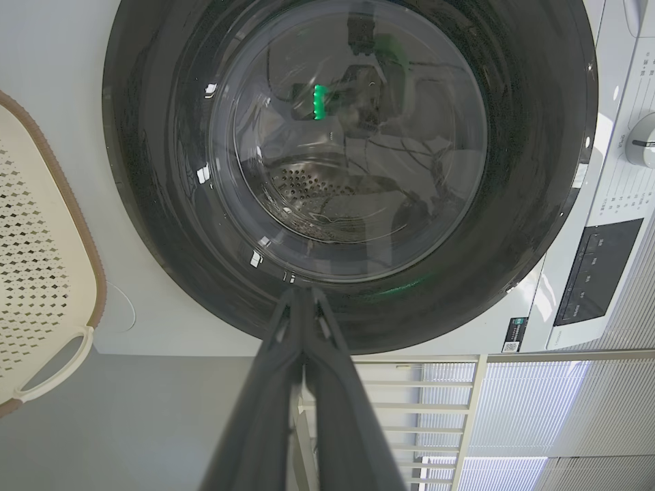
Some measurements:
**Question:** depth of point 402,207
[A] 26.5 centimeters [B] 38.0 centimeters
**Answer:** [B]

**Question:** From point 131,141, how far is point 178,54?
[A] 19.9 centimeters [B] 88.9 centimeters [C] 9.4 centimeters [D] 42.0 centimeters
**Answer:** [C]

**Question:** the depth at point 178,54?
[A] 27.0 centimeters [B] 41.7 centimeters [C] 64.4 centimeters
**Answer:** [A]

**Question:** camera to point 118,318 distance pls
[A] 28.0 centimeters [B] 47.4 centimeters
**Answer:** [B]

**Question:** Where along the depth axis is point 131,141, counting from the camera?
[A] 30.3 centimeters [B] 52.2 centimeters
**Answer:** [A]

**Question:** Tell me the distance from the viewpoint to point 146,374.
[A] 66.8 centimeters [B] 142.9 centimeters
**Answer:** [A]

